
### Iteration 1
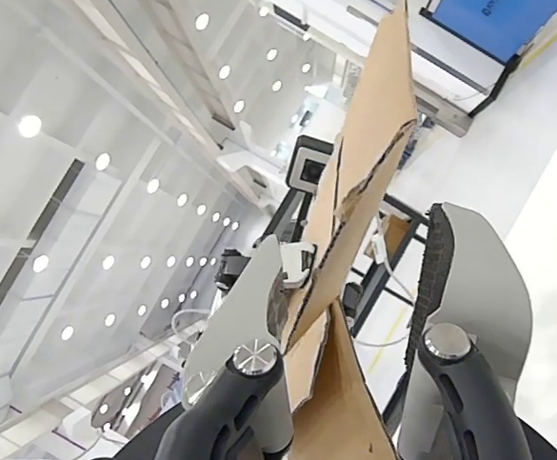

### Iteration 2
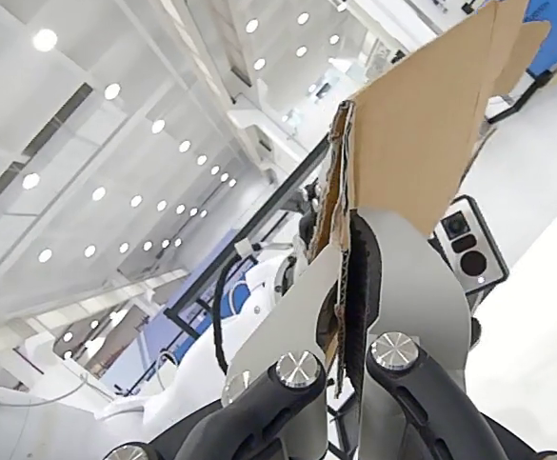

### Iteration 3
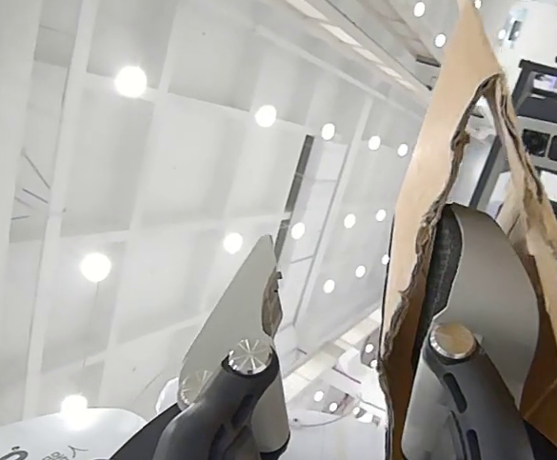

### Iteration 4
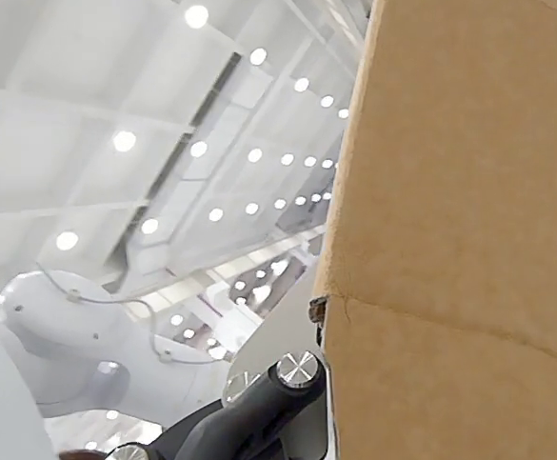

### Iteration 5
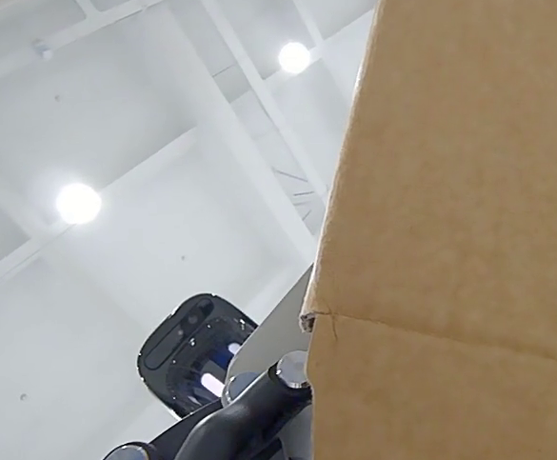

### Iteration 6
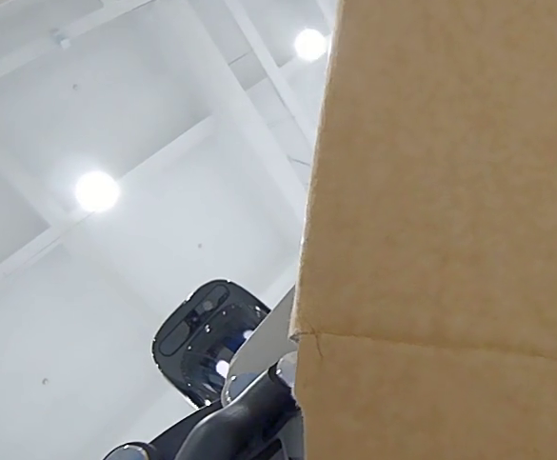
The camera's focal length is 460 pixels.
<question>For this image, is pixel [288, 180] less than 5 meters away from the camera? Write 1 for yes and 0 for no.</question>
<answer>1</answer>
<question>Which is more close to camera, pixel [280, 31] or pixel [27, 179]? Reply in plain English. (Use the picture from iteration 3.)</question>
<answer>That's pixel [27, 179].</answer>
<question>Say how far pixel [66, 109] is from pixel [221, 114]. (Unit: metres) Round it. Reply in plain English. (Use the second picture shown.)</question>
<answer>The distance is about 2.0 meters.</answer>
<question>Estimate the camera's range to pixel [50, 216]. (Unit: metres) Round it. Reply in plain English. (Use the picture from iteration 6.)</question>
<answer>Estimated at 3.2 meters.</answer>
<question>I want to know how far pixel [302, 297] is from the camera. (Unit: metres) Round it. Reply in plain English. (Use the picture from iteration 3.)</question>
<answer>Close to 5.8 meters.</answer>
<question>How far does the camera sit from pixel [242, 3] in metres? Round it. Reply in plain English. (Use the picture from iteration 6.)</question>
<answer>I'd estimate 3.4 meters.</answer>
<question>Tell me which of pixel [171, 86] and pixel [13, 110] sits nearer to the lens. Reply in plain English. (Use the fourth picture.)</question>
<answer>Pretty sure it's pixel [13, 110].</answer>
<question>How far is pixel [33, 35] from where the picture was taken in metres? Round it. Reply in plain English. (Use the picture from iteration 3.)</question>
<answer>Its depth is about 2.8 meters.</answer>
